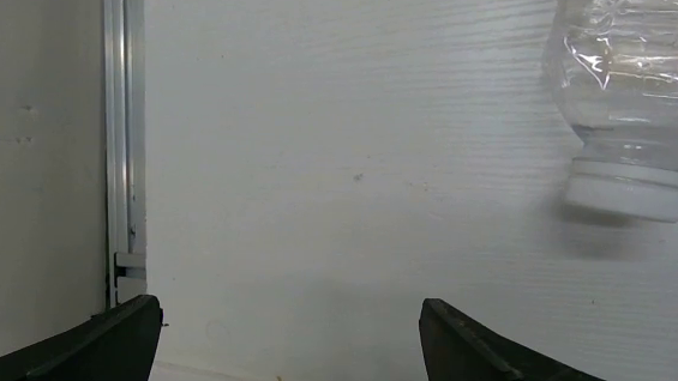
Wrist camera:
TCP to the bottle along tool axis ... 4 inches.
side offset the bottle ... Right: 5 inches.
